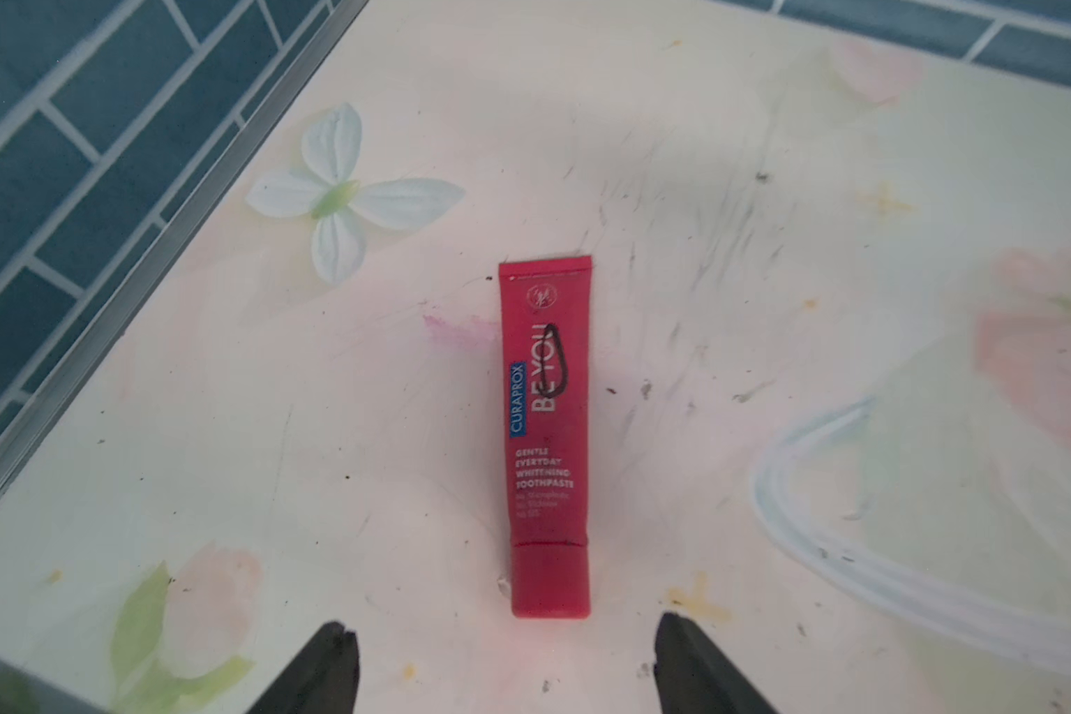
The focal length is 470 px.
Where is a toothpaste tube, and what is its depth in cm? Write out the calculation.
Location: (545, 434)
Opposite edges: (545, 259), (545, 618)
Size in pixels = 618 − 259 = 359 px
Physical size ≈ 14.8 cm
Distance from the camera = focal length × physical size / size in pixels = 470 × 14.8 / 359 = 19.4 cm
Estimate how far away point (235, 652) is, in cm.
18.2
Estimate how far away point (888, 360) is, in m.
0.218
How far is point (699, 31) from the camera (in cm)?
30.6
